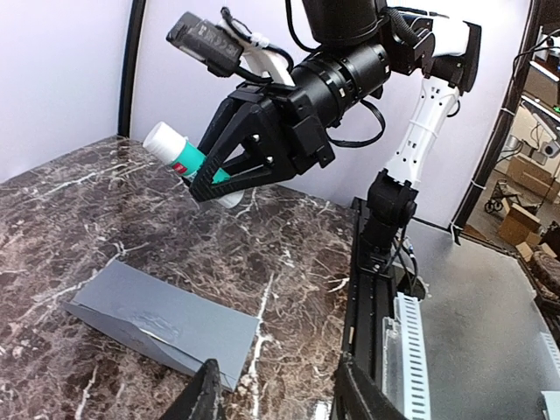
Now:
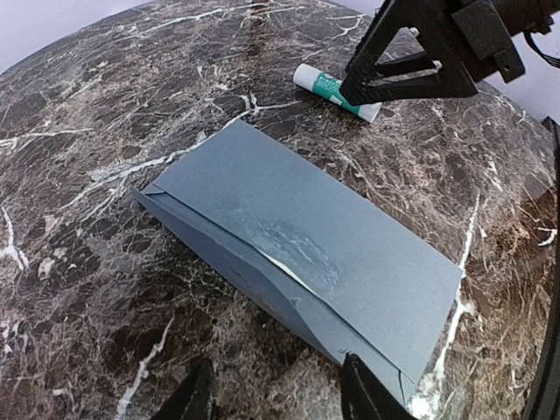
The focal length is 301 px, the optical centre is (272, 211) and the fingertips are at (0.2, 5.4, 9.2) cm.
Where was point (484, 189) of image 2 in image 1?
[277, 269]
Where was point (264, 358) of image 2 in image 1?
[147, 377]
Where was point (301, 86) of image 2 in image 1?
[150, 231]
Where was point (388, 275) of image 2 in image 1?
[207, 328]
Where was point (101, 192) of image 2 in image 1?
[43, 307]
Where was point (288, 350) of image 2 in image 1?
[159, 372]
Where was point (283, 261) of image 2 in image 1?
[148, 330]
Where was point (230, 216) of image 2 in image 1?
[117, 312]
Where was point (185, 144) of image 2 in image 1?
[86, 277]
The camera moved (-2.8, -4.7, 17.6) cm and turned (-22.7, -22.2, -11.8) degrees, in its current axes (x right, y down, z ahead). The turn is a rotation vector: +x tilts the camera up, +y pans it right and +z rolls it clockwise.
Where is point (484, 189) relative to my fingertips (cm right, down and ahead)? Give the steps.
In image 1: (277, 269)
Lens distortion: too large to triangulate
Depth ≈ 24.3 cm
Right of the camera ≈ 20.7 cm
Down from the camera ≈ -2.1 cm
From the fingertips = (right, down, depth) - fingertips = (20.7, -2.1, 24.3) - (0.2, 5.4, 9.2) = (20.5, -7.5, 15.1) cm
Between the fingers? no
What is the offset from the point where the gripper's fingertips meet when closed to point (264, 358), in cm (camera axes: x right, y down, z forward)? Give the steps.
In image 1: (147, 377)
Lens distortion: too large to triangulate
Depth ≈ 15.1 cm
Right of the camera ≈ -0.4 cm
Down from the camera ≈ 8.0 cm
From the fingertips = (right, down, depth) - fingertips = (-0.4, 8.0, 15.1) - (0.2, 5.4, 9.2) = (-0.6, 2.6, 5.9) cm
Between the fingers? no
